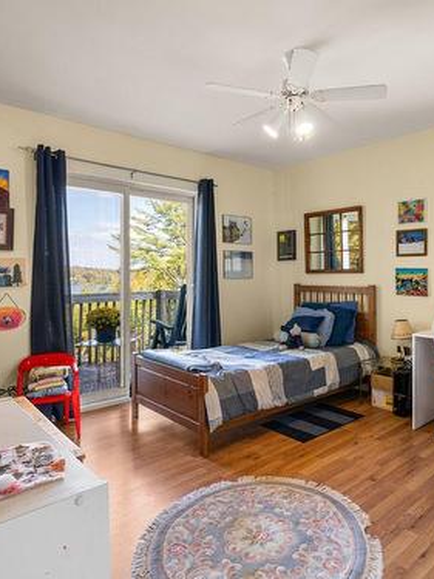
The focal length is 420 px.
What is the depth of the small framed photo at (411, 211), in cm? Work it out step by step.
Edge pixels: (397, 211), (426, 211)
True size ~ 27.1 cm
Size in the image = 426 - 397 = 29 px
Distance = focal length * true size / size in the image = 420 * 27.1 / 29 = 392.5 cm
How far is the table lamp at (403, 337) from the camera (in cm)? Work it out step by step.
Edge pixels: (403, 318), (403, 359)
True size ~ 36.9 cm
Size in the image = 359 - 318 = 41 px
Distance = focal length * true size / size in the image = 420 * 36.9 / 41 = 378.0 cm
